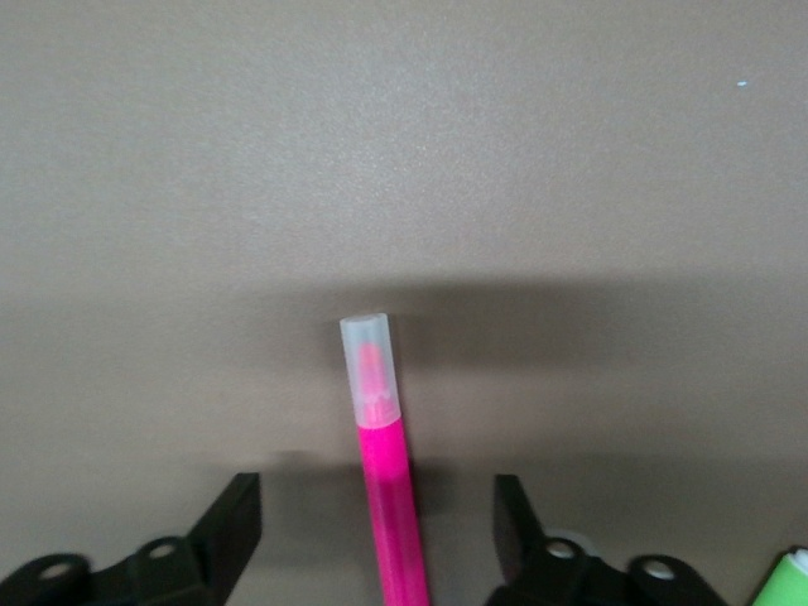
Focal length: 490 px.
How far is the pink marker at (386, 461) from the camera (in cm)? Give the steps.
Real span ≈ 1.4 cm
Edge pixels: (364, 465), (406, 458)
Span in pixels = sqrt((406 - 364)^2 + (465 - 458)^2) = 43 px
Distance = focal length * real span / span in pixels = 490 * 1.4 / 43 = 16.0 cm
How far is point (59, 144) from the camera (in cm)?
16.0
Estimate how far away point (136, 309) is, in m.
0.17
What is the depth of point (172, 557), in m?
0.11
